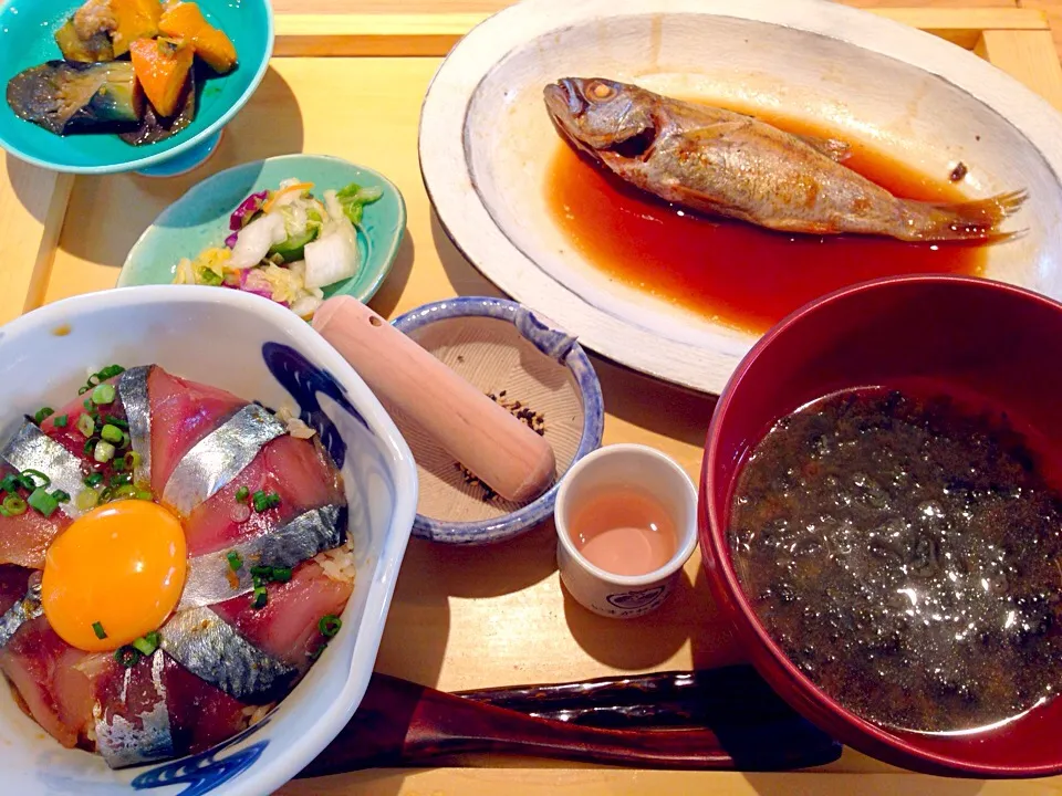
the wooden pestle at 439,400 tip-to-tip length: 4 inches
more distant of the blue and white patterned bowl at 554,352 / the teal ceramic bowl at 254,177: The teal ceramic bowl
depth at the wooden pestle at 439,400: 12 inches
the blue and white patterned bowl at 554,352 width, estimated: 3 inches
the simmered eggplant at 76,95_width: 1 inch
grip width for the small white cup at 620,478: 2 inches
